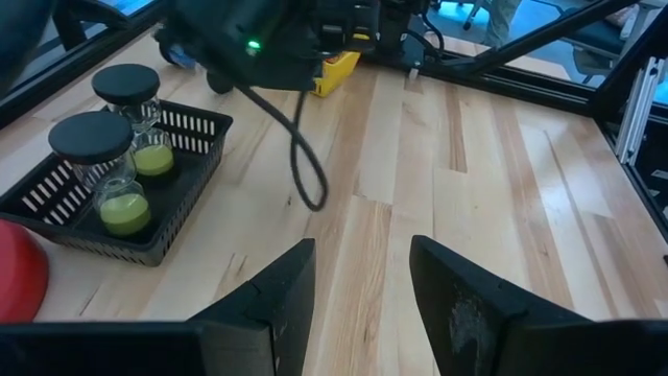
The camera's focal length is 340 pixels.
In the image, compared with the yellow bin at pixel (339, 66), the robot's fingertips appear lower.
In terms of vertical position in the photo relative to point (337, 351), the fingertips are further up.
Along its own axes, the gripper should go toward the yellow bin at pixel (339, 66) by 0.007 meters left and 0.058 meters up.
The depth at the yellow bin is 0.448 meters.
